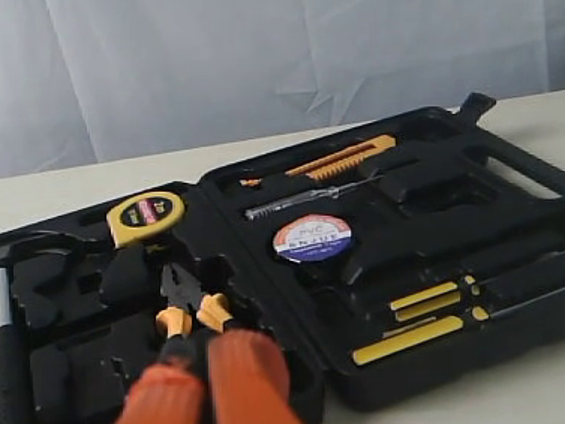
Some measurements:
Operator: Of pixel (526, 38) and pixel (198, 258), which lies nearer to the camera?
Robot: The nearer one is pixel (198, 258).
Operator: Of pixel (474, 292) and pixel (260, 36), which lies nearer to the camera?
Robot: The nearer one is pixel (474, 292).
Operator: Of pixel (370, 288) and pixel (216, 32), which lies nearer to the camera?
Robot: The nearer one is pixel (370, 288).
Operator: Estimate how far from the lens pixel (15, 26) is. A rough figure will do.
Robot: Approximately 64 cm.
